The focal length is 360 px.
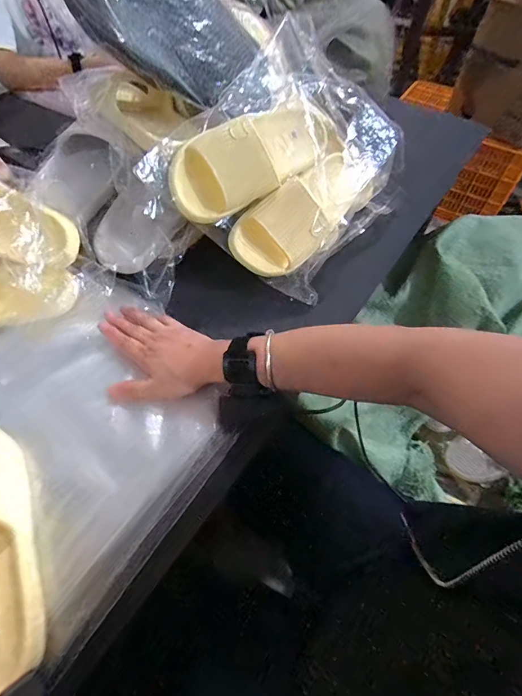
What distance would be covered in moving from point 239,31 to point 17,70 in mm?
618

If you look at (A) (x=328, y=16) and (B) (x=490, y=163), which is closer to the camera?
(A) (x=328, y=16)

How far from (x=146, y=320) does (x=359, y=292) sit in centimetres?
51.7

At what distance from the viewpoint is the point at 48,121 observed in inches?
39.25

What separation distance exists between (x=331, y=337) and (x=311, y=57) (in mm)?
421

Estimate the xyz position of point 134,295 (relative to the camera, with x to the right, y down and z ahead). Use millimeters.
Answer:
(-176, -74, 506)

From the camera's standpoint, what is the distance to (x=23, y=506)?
0.36 m

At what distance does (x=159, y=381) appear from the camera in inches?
16.47

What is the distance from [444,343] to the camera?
295 millimetres

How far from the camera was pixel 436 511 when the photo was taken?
1.462 ft

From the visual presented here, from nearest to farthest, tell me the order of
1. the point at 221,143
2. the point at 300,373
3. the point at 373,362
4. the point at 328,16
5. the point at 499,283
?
the point at 373,362 → the point at 300,373 → the point at 221,143 → the point at 499,283 → the point at 328,16

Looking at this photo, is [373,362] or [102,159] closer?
[373,362]

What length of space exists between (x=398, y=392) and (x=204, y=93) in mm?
448

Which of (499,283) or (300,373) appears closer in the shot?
(300,373)

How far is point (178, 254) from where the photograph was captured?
0.49 metres

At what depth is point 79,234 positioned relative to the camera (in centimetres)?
48.0

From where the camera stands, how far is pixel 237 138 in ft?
1.42

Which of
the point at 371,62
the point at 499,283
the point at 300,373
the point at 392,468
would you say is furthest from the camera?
the point at 371,62

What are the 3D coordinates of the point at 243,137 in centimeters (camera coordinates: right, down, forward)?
(-2.1, -26.0, 43.2)

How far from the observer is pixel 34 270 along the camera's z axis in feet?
1.40

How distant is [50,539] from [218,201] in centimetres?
40.6

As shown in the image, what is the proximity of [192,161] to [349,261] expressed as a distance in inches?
17.51

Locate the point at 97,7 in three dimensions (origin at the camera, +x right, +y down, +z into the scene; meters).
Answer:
(-0.191, -0.399, 0.406)
